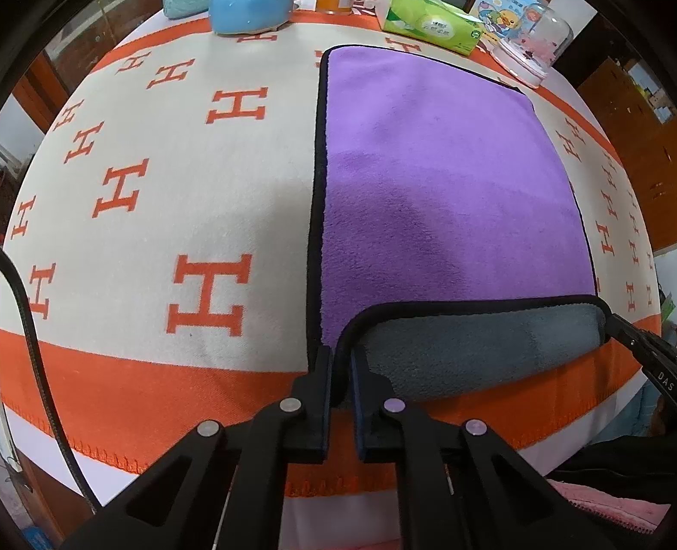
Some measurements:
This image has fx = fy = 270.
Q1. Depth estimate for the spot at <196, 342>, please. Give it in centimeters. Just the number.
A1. 12.5

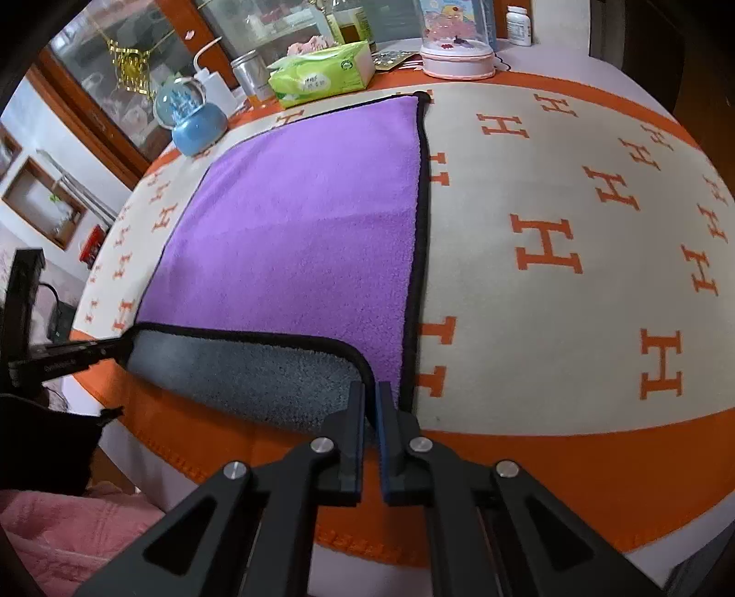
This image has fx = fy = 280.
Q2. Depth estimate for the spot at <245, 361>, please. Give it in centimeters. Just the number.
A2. 15.9

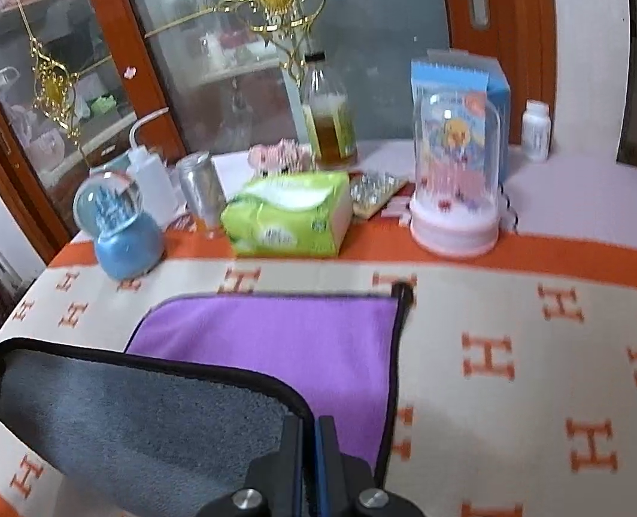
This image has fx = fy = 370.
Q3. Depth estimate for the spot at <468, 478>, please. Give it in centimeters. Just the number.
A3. 20.7

